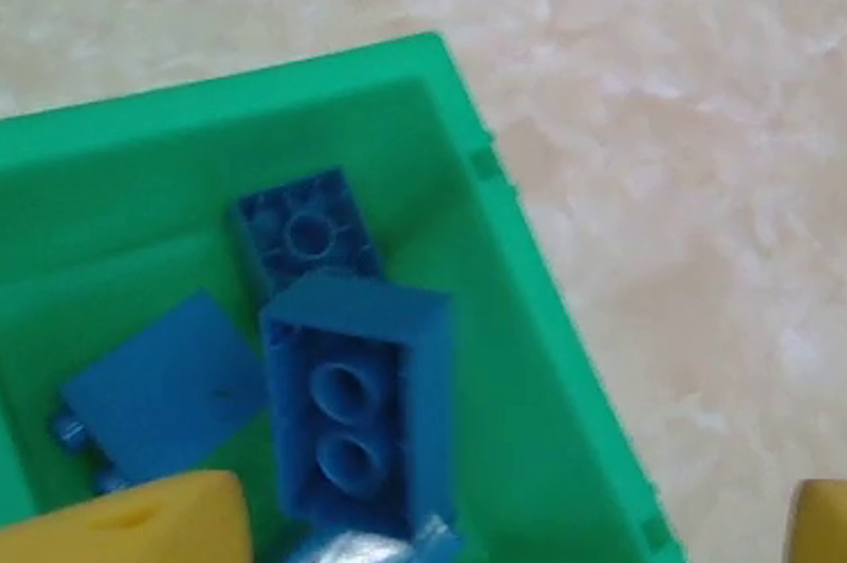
Q: how far in front of the tool tip is the green bin at (539,393), along the approach
Answer in centimeters. Return JSON.
A: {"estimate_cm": 9.4}
Q: how far left or right do the fingers have to go to be in line with the green bin at (539,393)
Answer in centimeters. Return JSON. Use signs: + is right.
A: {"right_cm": 0.5}
